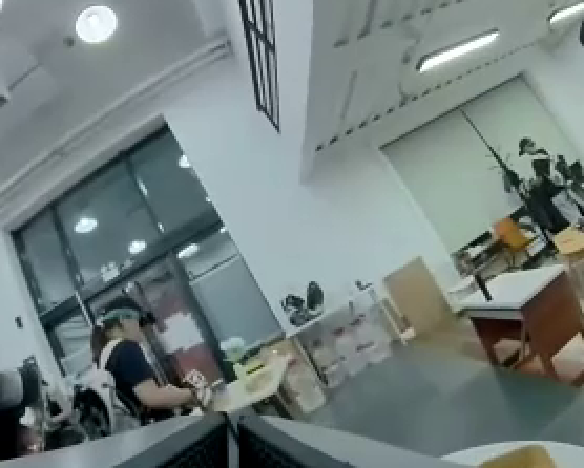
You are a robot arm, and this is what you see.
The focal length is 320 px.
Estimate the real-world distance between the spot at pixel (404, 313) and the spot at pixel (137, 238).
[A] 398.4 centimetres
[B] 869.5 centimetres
A
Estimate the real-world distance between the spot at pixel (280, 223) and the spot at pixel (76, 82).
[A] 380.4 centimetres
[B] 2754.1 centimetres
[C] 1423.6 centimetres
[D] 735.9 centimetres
A
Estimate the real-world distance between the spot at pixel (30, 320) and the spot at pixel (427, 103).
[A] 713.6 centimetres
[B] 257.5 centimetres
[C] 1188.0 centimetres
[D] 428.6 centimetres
A
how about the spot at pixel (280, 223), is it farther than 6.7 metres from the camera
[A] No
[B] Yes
A
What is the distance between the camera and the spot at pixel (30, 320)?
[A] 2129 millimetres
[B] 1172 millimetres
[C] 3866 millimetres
C
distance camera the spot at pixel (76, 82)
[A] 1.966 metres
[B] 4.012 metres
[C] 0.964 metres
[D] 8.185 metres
B
